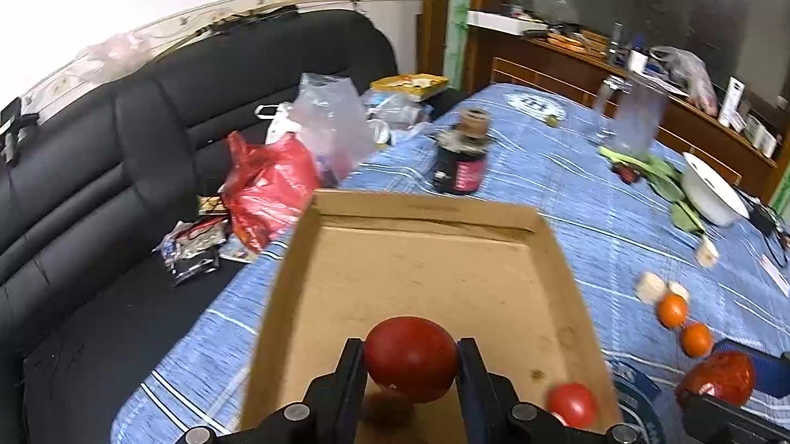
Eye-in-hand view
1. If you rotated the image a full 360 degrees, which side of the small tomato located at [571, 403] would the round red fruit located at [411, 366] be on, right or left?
left
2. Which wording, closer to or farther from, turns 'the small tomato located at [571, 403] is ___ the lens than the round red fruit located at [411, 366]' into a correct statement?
farther from
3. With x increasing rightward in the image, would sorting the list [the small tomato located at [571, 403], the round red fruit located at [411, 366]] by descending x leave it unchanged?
yes
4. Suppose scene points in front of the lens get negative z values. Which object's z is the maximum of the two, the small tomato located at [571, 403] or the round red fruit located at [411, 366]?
the round red fruit
